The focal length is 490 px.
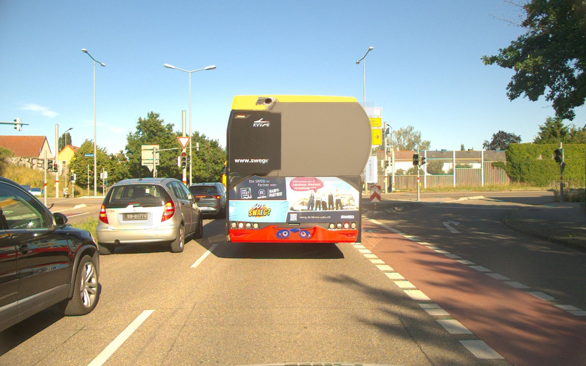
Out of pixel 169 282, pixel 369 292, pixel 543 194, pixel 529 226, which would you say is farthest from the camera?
pixel 543 194

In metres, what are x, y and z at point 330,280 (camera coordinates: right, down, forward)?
(0.51, 1.50, 7.75)

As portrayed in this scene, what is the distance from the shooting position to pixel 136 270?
28.4 ft

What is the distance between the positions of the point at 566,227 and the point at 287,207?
1010 cm

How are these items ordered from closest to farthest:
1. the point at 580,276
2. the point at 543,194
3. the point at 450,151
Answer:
the point at 580,276, the point at 543,194, the point at 450,151

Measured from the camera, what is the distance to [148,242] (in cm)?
1023

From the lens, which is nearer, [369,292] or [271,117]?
[369,292]

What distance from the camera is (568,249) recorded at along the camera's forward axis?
11.6m

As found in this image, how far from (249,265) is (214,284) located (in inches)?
66.5

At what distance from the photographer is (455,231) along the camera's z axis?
605 inches

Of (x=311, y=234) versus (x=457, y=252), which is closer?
(x=311, y=234)

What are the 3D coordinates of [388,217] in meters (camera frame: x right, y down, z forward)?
(3.78, 1.47, 20.62)

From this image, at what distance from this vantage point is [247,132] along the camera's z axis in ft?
29.7

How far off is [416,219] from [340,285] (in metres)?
12.9

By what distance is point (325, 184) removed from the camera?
9.05 metres

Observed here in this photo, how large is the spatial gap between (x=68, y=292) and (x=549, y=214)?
62.9ft

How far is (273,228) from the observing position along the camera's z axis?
9.04 metres

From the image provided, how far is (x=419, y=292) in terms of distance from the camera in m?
6.90

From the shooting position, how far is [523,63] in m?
12.7

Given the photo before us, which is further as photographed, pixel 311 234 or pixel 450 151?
pixel 450 151

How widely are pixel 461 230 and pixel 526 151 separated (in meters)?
56.9

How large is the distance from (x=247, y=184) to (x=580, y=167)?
6871cm

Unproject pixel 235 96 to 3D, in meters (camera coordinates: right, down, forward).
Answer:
(-1.16, -1.48, 9.16)
